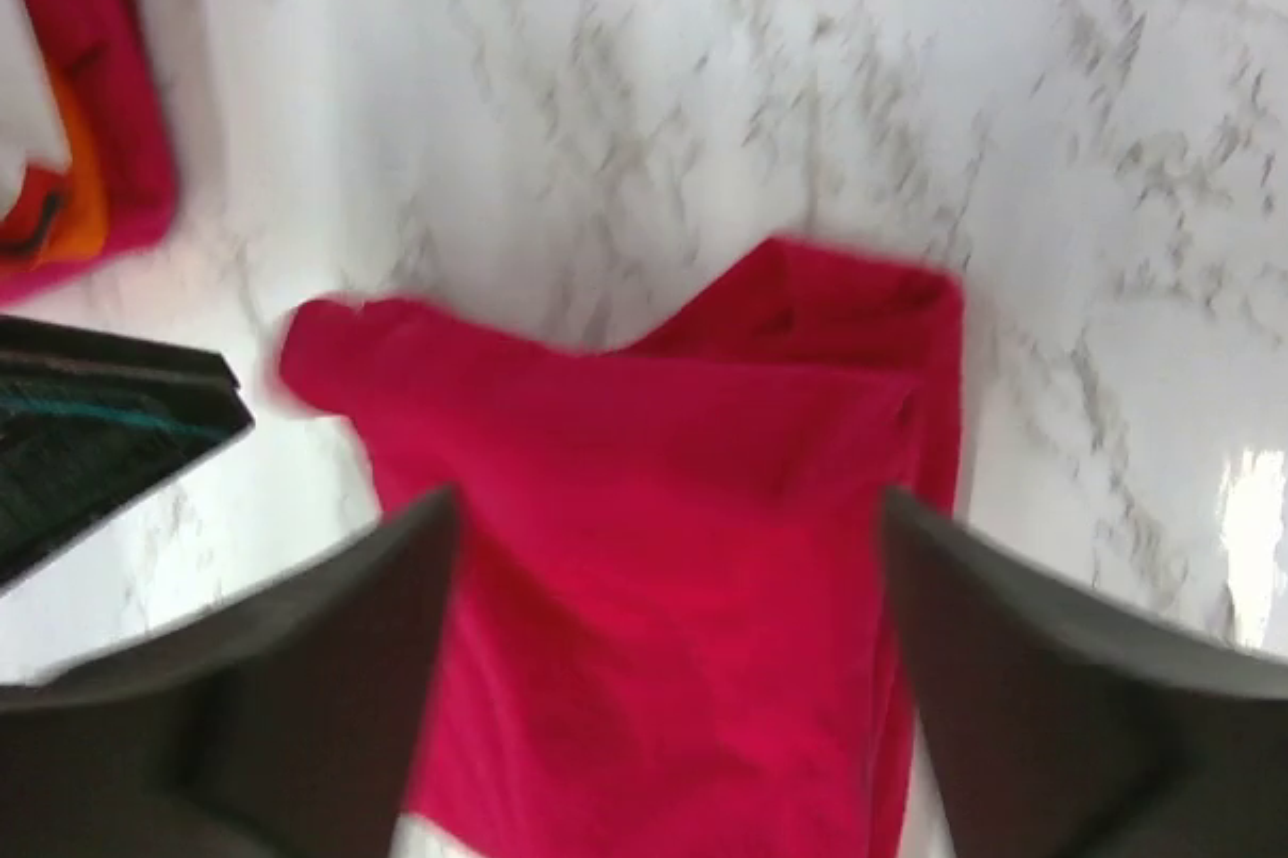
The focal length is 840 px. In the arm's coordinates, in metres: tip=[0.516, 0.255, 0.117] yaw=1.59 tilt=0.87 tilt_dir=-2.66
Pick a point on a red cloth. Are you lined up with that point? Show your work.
Red cloth: pixel (669, 716)
Spot straight below the gripper: (789, 450)
Offset right in the picture ≈ -0.039 m
Offset up in the picture ≈ -0.082 m
Picture right, in the arm's axes = (cos(yaw), sin(yaw)) = (cos(1.59), sin(1.59)) = (-0.019, 1.000)
Picture up, in the arm's axes = (-sin(yaw), cos(yaw)) = (-1.000, -0.019)
Move = offset right × picture right + offset up × picture up = -0.039 × (-0.019, 1.000) + (-0.082) × (-1.000, -0.019) = (0.083, -0.037) m
Goal = tip + move = (0.516, 0.255) + (0.083, -0.037) = (0.599, 0.218) m
Length of the move = √(0.083² + (-0.037)²) = 0.091 m
Lined up (within 0.02 m)? 0.091 ≥ 0.02, so no
